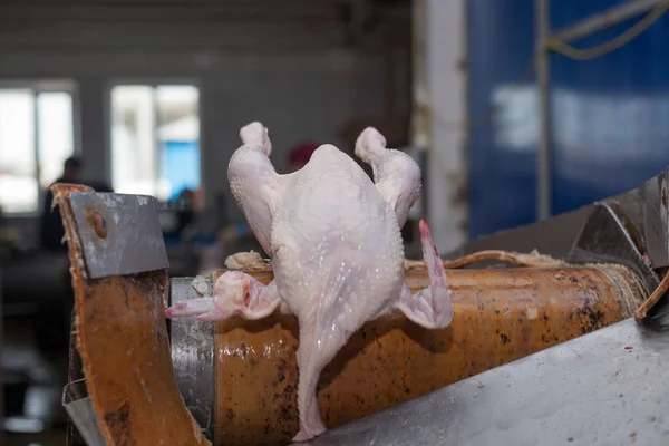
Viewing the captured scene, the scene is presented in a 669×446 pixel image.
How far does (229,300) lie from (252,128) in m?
0.41

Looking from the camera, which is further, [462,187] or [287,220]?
[462,187]

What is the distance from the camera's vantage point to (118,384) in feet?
2.98

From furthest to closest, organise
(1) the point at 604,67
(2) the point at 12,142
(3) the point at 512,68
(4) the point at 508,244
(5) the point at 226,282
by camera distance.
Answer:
1. (2) the point at 12,142
2. (3) the point at 512,68
3. (1) the point at 604,67
4. (4) the point at 508,244
5. (5) the point at 226,282

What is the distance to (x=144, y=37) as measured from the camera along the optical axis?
32.5 ft

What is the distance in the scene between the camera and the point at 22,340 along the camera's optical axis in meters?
7.78

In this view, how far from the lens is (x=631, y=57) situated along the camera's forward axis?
3.19 metres

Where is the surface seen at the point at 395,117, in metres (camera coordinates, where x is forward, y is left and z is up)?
(7.41, -0.63, 1.10)

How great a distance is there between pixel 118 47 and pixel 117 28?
0.93ft

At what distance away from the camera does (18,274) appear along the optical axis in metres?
6.80

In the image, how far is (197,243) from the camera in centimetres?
824

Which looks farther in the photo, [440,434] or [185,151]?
[185,151]

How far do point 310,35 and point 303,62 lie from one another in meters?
0.42

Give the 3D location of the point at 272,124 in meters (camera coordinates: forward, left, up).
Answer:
(10.34, 0.90, 1.44)

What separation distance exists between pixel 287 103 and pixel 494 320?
31.0 ft

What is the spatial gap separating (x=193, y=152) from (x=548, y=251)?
29.4 ft

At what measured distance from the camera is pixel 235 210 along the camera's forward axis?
32.6 ft

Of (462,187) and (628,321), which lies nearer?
(628,321)

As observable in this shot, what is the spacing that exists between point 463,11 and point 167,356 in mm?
5098

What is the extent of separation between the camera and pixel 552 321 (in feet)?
3.93

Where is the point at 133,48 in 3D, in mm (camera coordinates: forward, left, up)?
(9992, 2831, 2455)

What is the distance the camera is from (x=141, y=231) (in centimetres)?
101

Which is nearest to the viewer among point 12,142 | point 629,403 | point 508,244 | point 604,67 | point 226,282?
point 629,403
